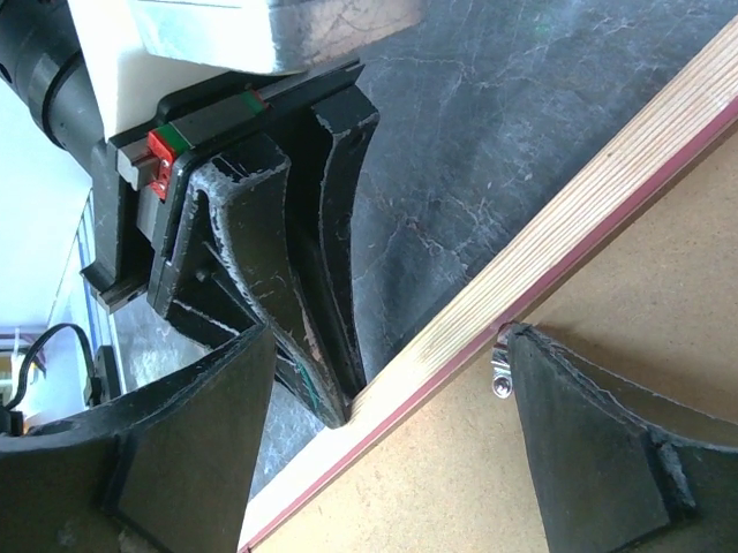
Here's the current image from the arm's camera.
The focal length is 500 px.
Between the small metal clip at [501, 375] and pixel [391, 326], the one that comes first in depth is the small metal clip at [501, 375].
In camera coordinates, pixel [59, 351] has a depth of 0.667 m.
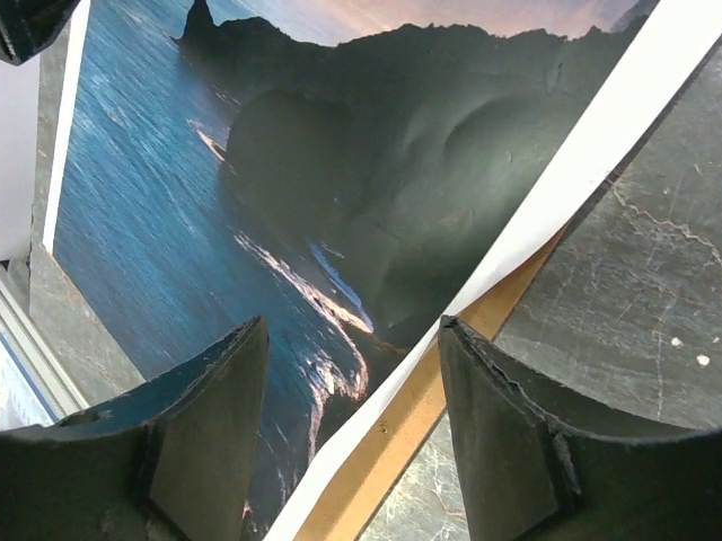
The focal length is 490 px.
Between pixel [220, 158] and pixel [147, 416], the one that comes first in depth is pixel [147, 416].
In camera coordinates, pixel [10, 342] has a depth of 0.464 m.
